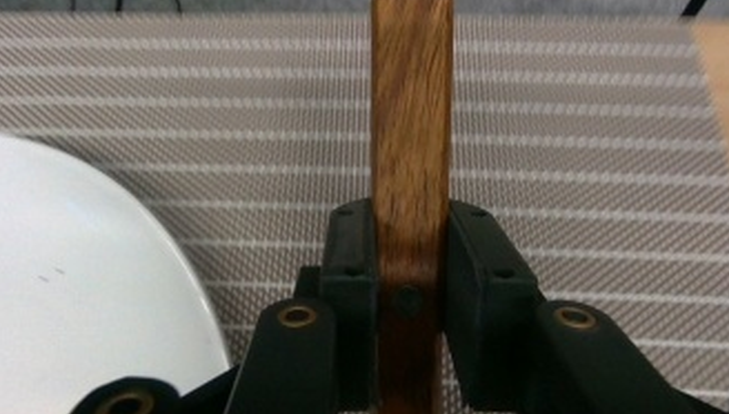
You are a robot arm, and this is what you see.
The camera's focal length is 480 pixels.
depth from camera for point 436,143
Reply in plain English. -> The distance from the camera to point 436,143 comes out to 89 mm.
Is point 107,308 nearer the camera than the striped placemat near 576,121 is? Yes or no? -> yes
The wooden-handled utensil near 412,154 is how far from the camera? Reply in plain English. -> In camera coordinates, the wooden-handled utensil near 412,154 has a depth of 90 mm.
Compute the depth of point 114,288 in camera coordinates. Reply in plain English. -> The distance from the camera to point 114,288 is 136 mm.
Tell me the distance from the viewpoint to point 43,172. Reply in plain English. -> The camera is separated from point 43,172 by 141 mm.
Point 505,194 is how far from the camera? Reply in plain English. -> The camera is separated from point 505,194 by 154 mm.
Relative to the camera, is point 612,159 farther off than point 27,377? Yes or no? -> yes
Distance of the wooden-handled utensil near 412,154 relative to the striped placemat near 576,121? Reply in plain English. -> Measured point to point, the striped placemat near 576,121 and the wooden-handled utensil near 412,154 are 99 mm apart.
